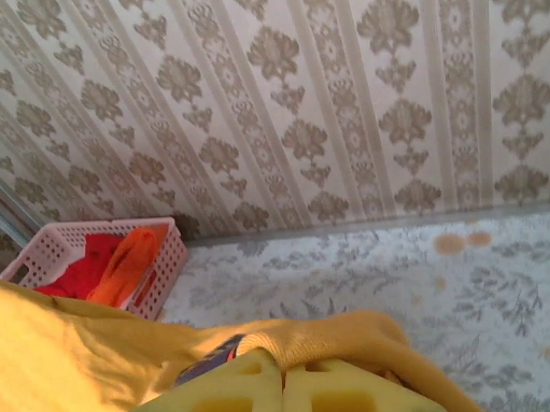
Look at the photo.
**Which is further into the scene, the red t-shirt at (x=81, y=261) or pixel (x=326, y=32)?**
Farther: the red t-shirt at (x=81, y=261)

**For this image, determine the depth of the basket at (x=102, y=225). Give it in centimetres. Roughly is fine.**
79 centimetres, roughly.

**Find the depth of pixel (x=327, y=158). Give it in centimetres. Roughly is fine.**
Roughly 63 centimetres.

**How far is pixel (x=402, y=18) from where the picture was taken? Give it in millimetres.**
I'd estimate 469 millimetres.

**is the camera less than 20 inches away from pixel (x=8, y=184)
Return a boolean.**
False

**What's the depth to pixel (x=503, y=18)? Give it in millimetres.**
Around 450 millimetres.

